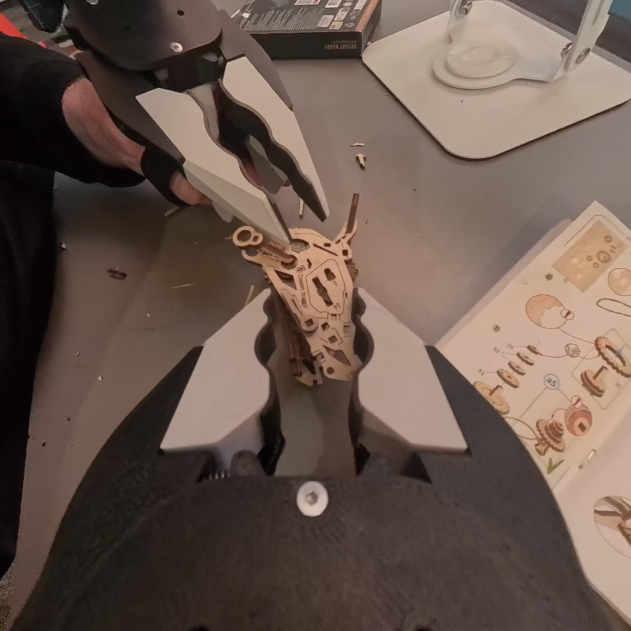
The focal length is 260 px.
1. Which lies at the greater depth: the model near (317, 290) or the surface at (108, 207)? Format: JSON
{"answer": "surface at (108, 207)"}
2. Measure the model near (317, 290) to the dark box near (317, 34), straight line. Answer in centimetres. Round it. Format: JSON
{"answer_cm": 34}
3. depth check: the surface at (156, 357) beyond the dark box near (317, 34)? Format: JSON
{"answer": false}
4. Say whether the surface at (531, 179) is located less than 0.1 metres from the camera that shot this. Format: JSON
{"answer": false}
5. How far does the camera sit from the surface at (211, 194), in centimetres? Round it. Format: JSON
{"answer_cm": 14}
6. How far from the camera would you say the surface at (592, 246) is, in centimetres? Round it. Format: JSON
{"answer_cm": 15}
